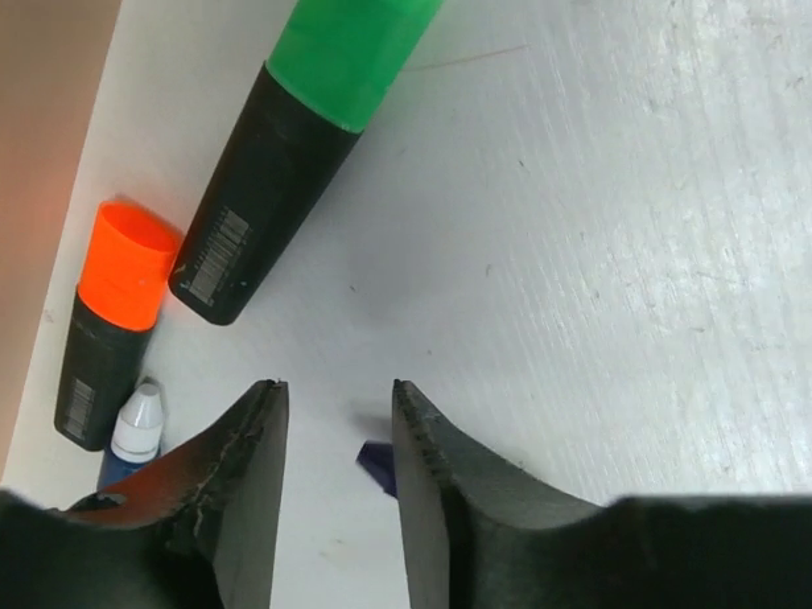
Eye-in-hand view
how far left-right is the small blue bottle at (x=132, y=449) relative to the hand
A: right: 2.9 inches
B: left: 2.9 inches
B: left: 2.9 inches
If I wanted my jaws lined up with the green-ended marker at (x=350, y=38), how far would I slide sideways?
right: 0.1 inches
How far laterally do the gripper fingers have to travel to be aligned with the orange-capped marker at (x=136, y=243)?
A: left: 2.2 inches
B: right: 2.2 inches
A: left: 2.2 inches
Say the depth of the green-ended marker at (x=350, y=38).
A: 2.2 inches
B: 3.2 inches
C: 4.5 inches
C: 4.5 inches
